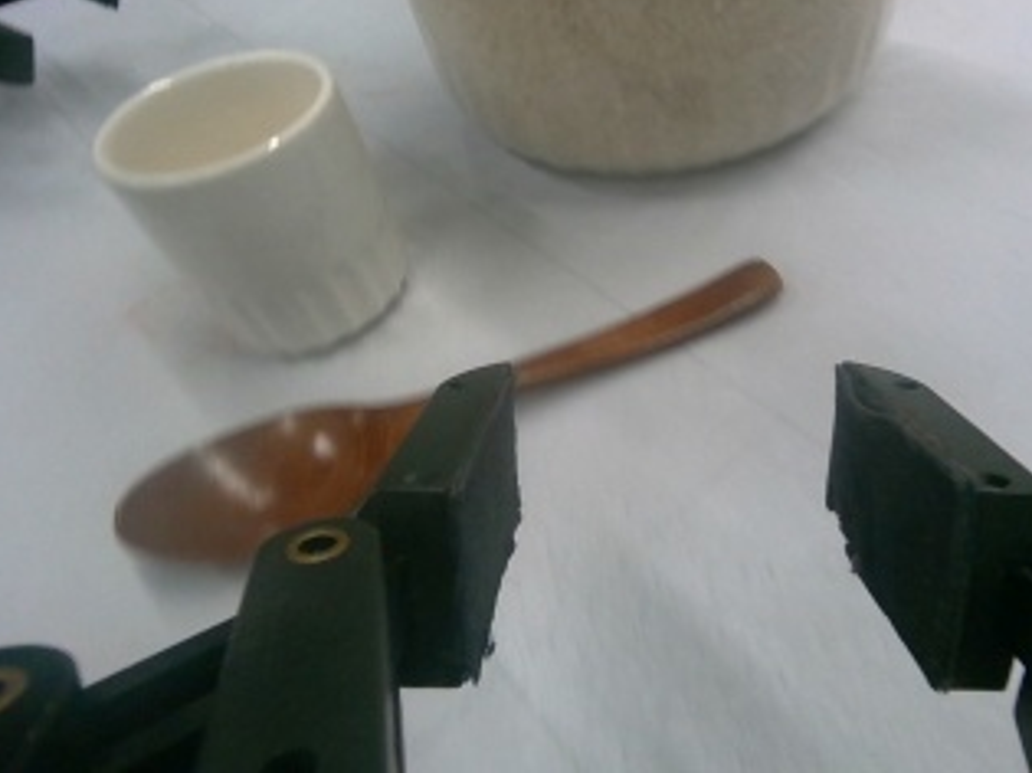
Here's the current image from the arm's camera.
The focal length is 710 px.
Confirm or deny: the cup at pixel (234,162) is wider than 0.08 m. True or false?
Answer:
false
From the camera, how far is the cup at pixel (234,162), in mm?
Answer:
168 mm
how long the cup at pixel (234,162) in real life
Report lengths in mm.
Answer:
87 mm
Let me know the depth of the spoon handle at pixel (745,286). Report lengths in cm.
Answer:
21.3 cm
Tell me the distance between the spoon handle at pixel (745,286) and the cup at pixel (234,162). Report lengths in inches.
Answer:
5.5 in
